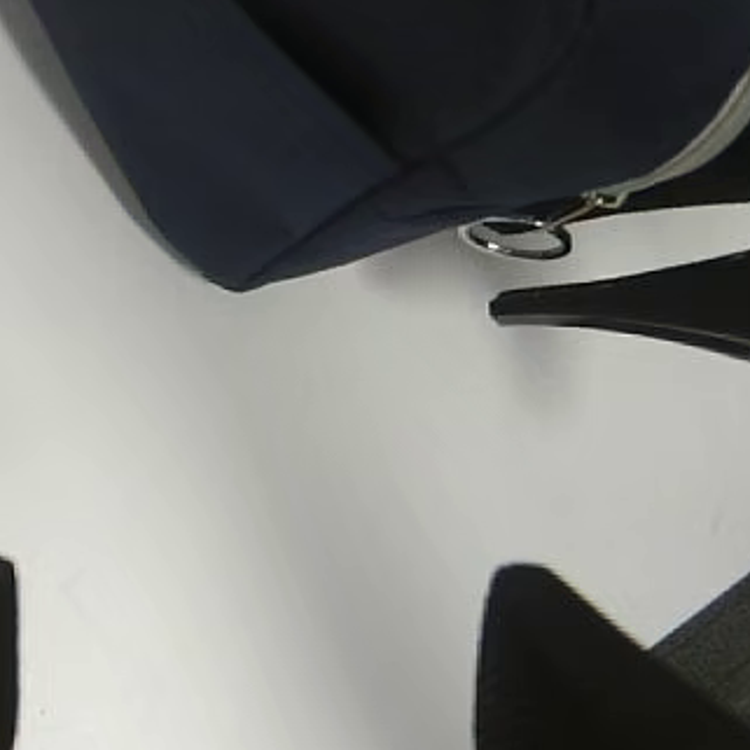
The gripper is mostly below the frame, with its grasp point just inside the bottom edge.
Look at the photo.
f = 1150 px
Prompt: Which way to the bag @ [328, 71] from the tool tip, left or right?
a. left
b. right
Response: b. right

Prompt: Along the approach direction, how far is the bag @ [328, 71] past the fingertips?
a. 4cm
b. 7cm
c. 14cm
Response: c. 14cm

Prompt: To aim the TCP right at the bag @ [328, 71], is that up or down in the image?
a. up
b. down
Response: a. up

